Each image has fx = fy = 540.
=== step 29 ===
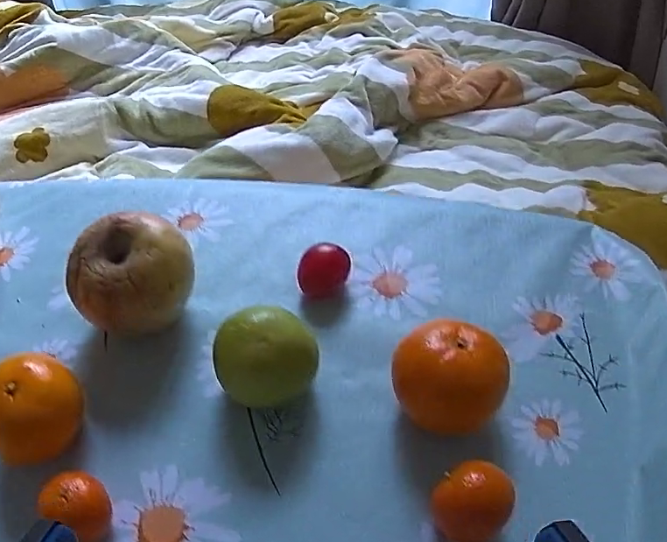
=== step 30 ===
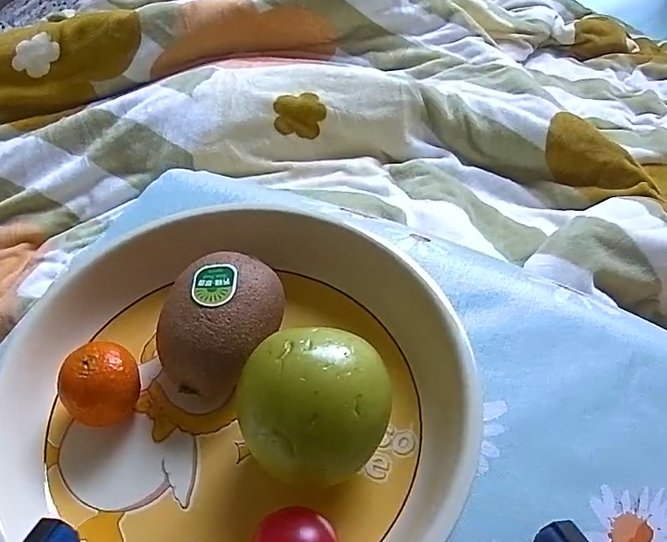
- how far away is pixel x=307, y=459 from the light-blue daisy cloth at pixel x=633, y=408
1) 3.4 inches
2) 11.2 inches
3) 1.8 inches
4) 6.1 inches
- 4)
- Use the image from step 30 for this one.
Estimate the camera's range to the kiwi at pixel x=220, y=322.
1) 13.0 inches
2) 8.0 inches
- 2)
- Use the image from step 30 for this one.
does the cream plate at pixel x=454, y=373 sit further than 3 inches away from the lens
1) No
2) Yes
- 2)
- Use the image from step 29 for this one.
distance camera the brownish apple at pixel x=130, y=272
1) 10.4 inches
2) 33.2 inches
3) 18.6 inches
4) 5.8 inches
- 1)
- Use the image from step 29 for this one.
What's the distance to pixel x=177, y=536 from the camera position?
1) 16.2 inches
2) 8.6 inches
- 2)
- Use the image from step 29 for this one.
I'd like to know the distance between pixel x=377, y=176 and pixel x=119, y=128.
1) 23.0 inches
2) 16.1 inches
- 2)
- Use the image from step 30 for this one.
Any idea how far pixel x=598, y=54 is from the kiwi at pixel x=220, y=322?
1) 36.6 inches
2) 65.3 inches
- 1)
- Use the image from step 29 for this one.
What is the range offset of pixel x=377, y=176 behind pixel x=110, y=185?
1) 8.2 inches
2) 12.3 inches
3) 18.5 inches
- 2)
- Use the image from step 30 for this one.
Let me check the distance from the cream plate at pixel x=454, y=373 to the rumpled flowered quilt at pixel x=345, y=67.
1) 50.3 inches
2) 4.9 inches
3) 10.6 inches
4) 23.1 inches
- 4)
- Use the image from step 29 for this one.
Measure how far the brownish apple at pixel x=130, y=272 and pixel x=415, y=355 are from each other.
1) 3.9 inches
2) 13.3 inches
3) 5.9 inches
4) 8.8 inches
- 3)
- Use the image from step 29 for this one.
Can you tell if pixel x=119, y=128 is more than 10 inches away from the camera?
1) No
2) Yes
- 2)
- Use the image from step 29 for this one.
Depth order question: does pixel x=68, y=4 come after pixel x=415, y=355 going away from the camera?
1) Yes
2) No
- 1)
